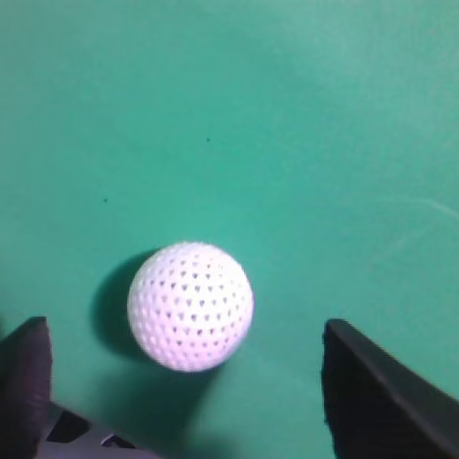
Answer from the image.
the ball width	3.8 centimeters
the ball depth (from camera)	13.5 centimeters
